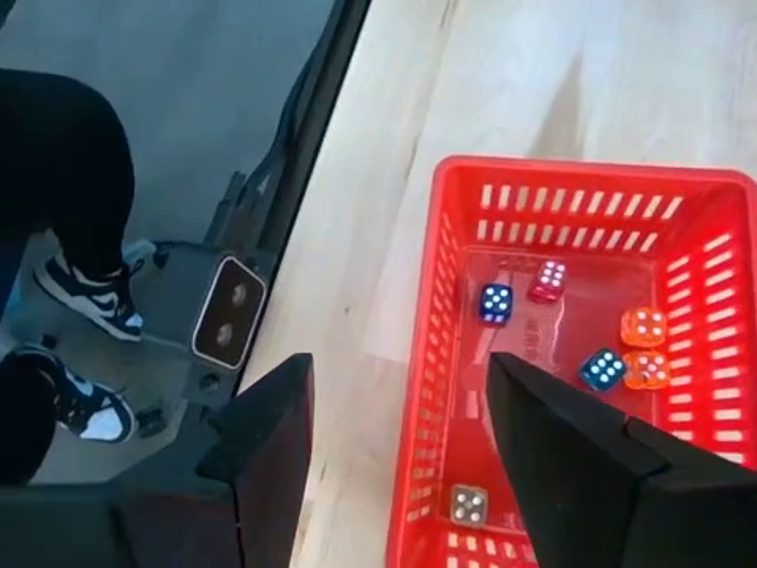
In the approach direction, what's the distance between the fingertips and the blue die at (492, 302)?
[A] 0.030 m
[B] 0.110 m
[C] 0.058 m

[B] 0.110 m

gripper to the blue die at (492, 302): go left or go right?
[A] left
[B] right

[B] right

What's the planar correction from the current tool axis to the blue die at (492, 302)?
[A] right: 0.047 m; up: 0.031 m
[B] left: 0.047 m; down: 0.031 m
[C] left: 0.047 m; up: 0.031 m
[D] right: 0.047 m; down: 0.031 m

[D] right: 0.047 m; down: 0.031 m

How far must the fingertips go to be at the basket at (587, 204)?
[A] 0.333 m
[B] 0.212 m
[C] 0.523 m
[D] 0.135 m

[D] 0.135 m

